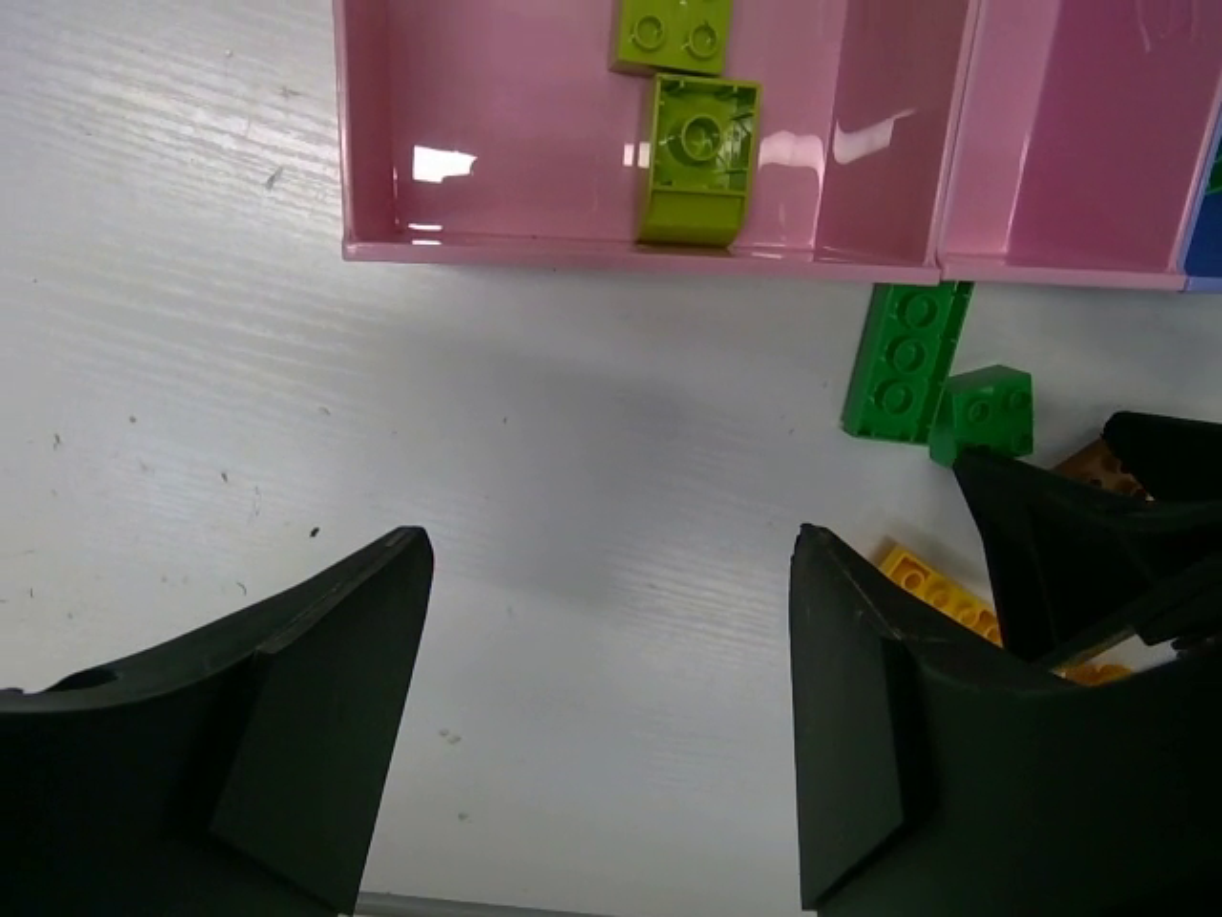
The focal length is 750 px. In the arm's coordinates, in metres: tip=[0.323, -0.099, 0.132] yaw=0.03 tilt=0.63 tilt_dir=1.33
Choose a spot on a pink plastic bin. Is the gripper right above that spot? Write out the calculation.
Pink plastic bin: at (1093, 96)
Where the gripper would land: (531, 420)
Gap right in the picture ≈ 0.175 m
Gap up in the picture ≈ 0.105 m
Picture right, in the arm's axes = (cos(yaw), sin(yaw)) = (cos(0.03), sin(0.03)) = (1.000, 0.030)
Picture up, in the arm's axes = (-sin(yaw), cos(yaw)) = (-0.030, 1.000)
Move = gap right × picture right + gap up × picture up = 0.175 × (1.000, 0.030) + 0.105 × (-0.030, 1.000) = (0.172, 0.110) m
Goal = tip + move = (0.323, -0.099) + (0.172, 0.110) = (0.495, 0.011) m
Distance to move = √(0.172² + 0.110²) = 0.204 m
Lined up (within 0.02 m)? 0.204 ≥ 0.02, so no
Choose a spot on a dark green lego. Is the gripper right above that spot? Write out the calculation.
Dark green lego: at (913, 323)
Where the gripper would land: (531, 420)
Gap right in the picture ≈ 0.135 m
Gap up in the picture ≈ 0.033 m
Picture right, in the arm's axes = (cos(yaw), sin(yaw)) = (cos(0.03), sin(0.03)) = (1.000, 0.030)
Picture up, in the arm's axes = (-sin(yaw), cos(yaw)) = (-0.030, 1.000)
Move = gap right × picture right + gap up × picture up = 0.135 × (1.000, 0.030) + 0.033 × (-0.030, 1.000) = (0.134, 0.037) m
Goal = tip + move = (0.323, -0.099) + (0.134, 0.037) = (0.457, -0.062) m
Distance to move = √(0.134² + 0.037²) = 0.139 m
Lined up (within 0.02 m)? 0.139 ≥ 0.02, so no
